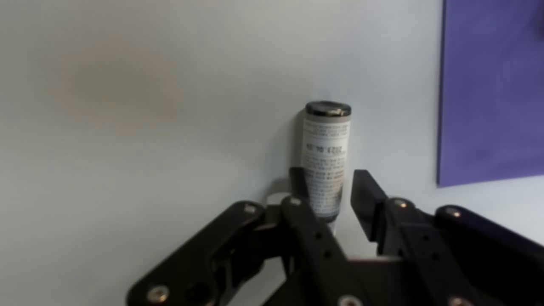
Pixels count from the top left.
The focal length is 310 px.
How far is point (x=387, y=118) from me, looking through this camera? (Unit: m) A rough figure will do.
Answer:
0.17
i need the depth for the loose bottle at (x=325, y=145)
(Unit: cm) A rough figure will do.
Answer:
15
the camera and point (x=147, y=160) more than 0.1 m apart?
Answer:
yes
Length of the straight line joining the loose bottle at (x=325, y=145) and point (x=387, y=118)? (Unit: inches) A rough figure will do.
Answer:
2
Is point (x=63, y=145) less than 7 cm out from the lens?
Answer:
no
